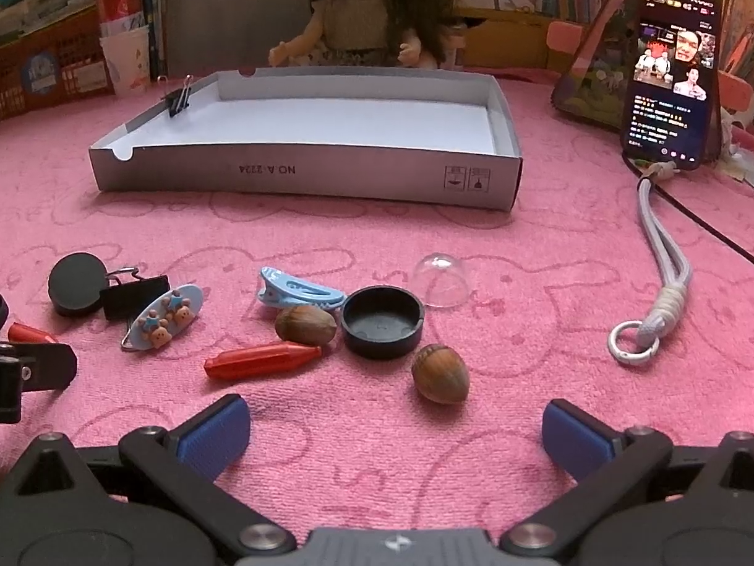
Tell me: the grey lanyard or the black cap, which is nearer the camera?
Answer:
It looks like the black cap is nearer.
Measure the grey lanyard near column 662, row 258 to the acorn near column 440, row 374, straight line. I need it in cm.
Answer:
They're about 16.2cm apart.
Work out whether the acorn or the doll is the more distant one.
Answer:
It would be the doll.
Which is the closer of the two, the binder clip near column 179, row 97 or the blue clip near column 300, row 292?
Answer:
The blue clip is closer to the camera.
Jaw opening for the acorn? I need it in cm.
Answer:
I'd put it at 2.0cm.
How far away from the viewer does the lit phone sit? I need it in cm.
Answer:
Its depth is about 32.2cm.
